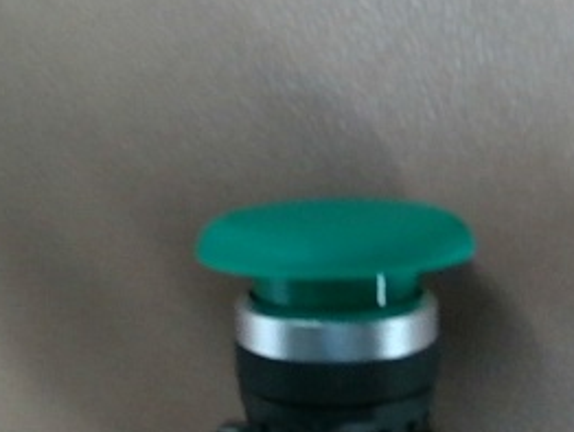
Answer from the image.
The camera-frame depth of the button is 4 inches.
